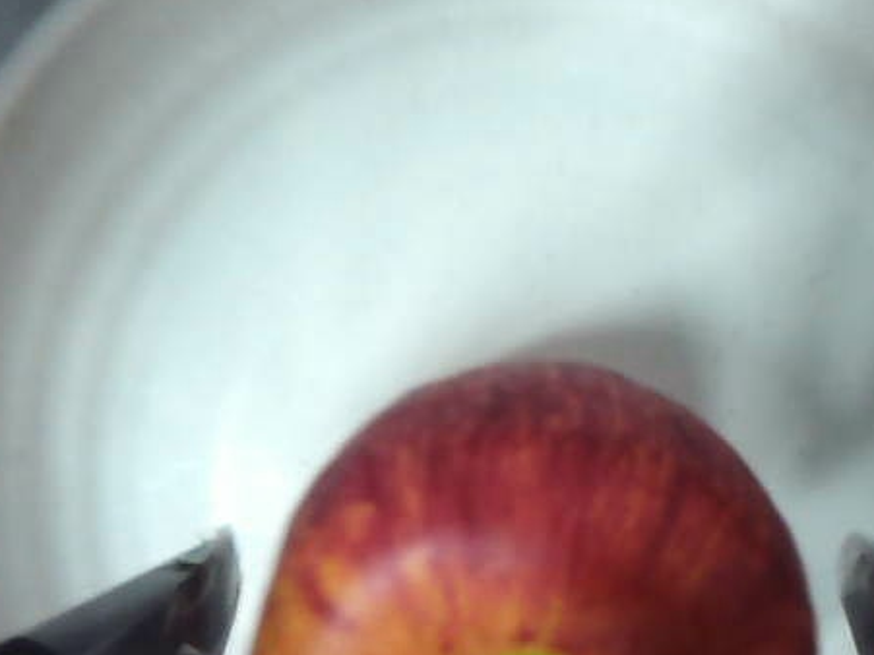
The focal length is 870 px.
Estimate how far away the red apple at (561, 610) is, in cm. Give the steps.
True size ≈ 6.0 cm
Edges: (264, 610), (811, 610)
Size in the image = 811 − 264 = 547 px
Distance = focal length × true size ÷ size in the image = 870 × 6.0 ÷ 547 = 9.5 cm
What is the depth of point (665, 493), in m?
0.090
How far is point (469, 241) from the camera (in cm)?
15.0
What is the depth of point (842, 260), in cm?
14.3
